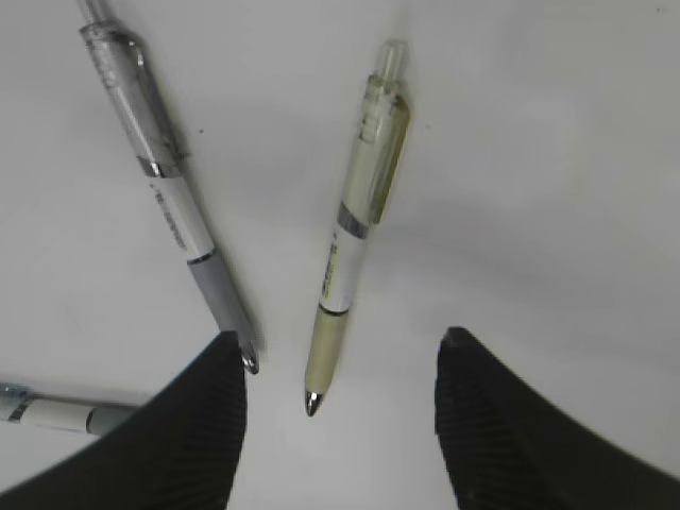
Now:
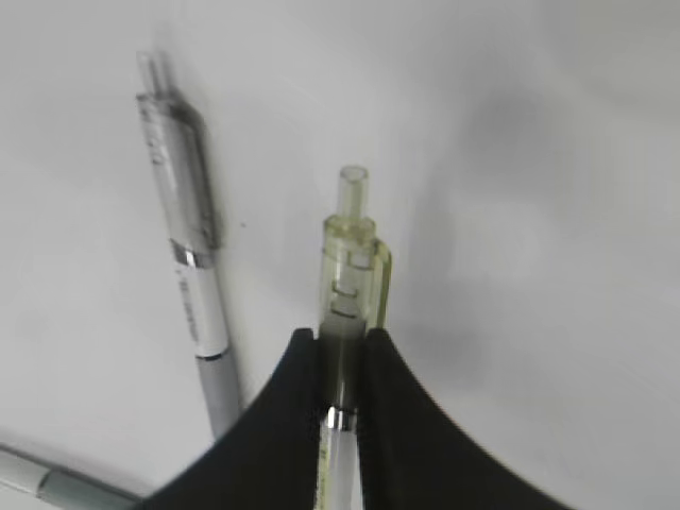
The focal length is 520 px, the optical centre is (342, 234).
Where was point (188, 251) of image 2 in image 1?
[154, 162]
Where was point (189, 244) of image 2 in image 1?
[153, 156]
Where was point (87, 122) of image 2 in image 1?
[46, 67]
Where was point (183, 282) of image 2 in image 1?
[158, 194]
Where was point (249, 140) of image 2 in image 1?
[185, 50]
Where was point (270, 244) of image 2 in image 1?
[227, 145]
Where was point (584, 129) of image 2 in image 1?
out of view
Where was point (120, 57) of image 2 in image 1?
[59, 0]
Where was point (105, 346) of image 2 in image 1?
[112, 275]
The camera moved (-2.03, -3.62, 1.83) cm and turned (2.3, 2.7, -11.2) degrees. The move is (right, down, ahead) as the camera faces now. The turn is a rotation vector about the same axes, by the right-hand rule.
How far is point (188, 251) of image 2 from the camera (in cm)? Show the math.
Match in image 1: (154, 162)
Lens distortion: small
Without the rotation = (154, 162) rotated by (-2.3, -2.7, 11.2) degrees = (143, 144)
Parallax in y = 144 - 251 = -107 px
Pixels from centre = 144 - 234 = -90 px
Depth = (focal length * move down - pixels from centre * move ahead) / parallax = (520 * (-3.62) - (-90) * 1.83) / (-107) = (-1882.4 - (-164.7)) / (-107) = -1717.7 / (-107) = 16.1 cm
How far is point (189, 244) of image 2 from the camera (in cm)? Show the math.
Match in image 1: (153, 156)
Lens distortion: small
Without the rotation = (153, 156) rotated by (-2.3, -2.7, 11.2) degrees = (143, 138)
Parallax in y = 138 - 244 = -106 px
Pixels from centre = 138 - 234 = -96 px
Depth = (focal length * move down - pixels from centre * move ahead) / parallax = (520 * (-3.62) - (-96) * 1.83) / (-106) = (-1882.4 - (-175.68)) / (-106) = -1706.72 / (-106) = 16.1 cm
